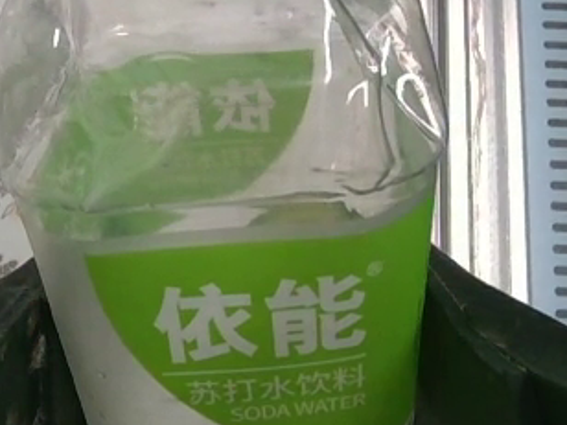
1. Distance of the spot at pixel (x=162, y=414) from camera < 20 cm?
Yes.
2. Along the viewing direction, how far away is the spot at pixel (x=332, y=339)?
9 cm.
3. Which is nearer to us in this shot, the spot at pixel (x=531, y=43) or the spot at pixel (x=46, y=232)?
The spot at pixel (x=46, y=232).
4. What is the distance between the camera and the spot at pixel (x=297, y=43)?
8 cm.
